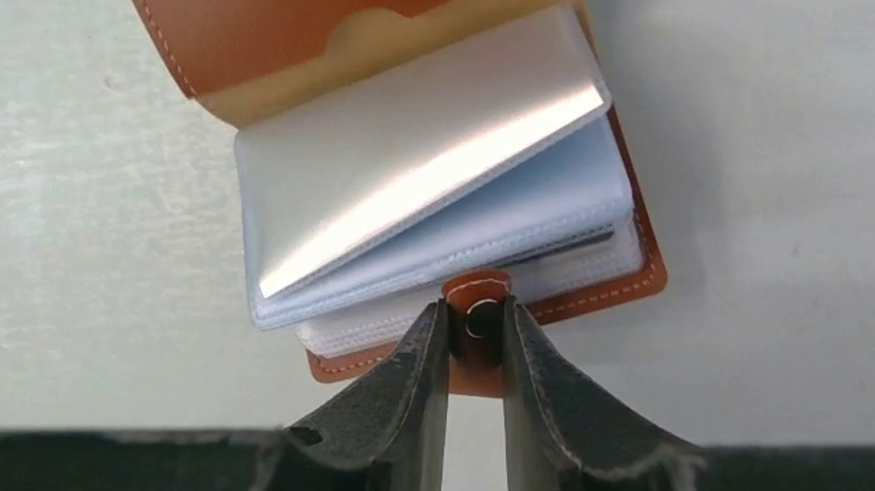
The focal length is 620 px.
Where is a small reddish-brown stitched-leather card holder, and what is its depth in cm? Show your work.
Position in the image: (367, 27)
Edges: (236, 137), (588, 34)
Size in the image = √((588 − 236)² + (137 − 34)²) = 367 px
Physical size ≈ 9.3 cm
Distance = focal length × physical size ÷ size in the image = 620 × 9.3 ÷ 367 = 15.7 cm
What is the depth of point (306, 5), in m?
0.148
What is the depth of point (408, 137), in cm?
13.9
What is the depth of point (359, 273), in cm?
14.0
